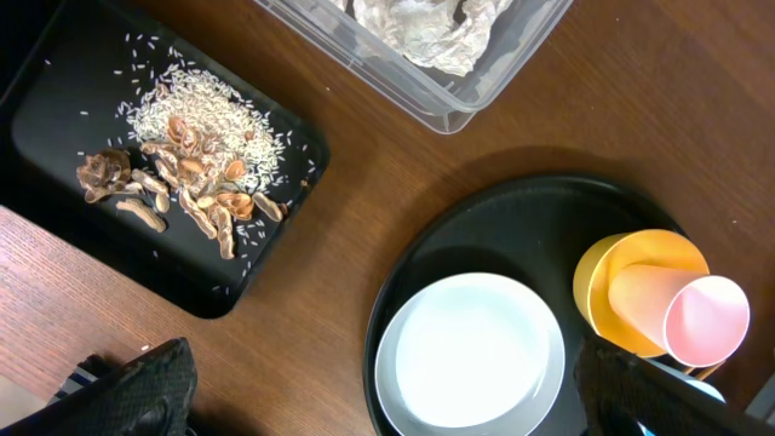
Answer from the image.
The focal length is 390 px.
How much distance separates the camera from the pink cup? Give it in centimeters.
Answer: 31.7 cm
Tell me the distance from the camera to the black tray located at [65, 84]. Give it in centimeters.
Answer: 33.1 cm
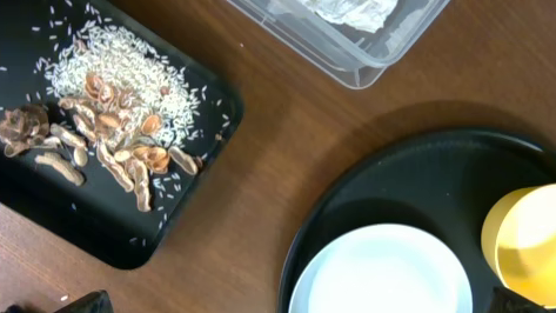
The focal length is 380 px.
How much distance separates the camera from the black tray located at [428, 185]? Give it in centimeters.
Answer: 38.5 cm
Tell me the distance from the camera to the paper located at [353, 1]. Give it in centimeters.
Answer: 34.3 cm
